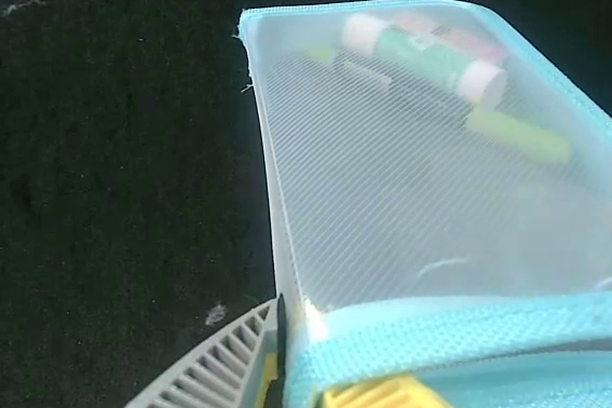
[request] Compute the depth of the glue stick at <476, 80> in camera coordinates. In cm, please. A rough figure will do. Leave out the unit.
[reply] 23
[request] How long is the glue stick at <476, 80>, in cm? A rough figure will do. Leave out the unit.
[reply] 8
